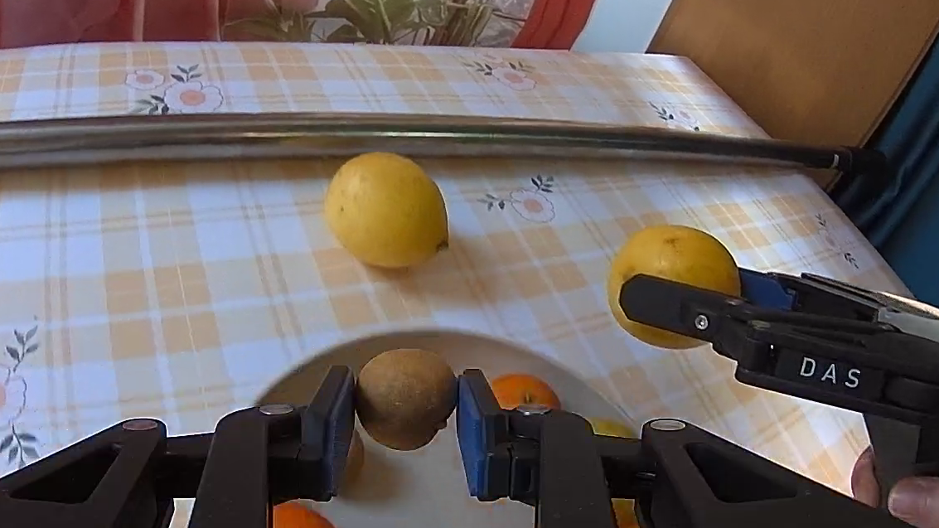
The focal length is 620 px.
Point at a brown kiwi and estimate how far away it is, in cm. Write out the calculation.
Position in the image: (405, 386)
Opposite edges: (406, 349), (406, 450)
Size in the image = 450 - 349 = 101 px
Real size ≈ 2.4 cm
Depth = focal length × real size / size in the image = 620 × 2.4 / 101 = 14.7 cm
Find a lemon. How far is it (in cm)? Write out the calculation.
Position in the image: (382, 207)
Opposite edges: (351, 159), (420, 263)
Size in the image = √((420 - 351)² + (263 - 159)²) = 125 px
Real size ≈ 6.0 cm
Depth = focal length × real size / size in the image = 620 × 6.0 / 125 = 29.8 cm
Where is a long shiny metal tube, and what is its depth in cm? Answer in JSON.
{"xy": [111, 139], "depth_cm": 30.4}
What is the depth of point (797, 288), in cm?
24.7
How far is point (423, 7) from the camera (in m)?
0.776
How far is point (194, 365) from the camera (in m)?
0.254
